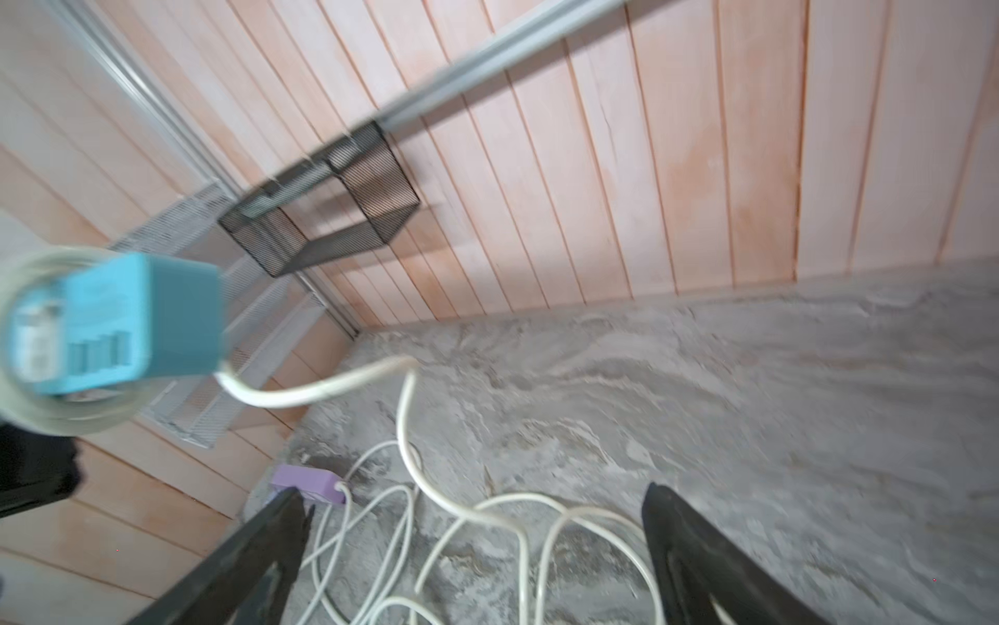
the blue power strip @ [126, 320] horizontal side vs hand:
left
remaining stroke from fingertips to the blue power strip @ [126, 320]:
0.057 m
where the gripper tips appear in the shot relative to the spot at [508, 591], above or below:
above
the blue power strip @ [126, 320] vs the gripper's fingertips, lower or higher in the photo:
higher
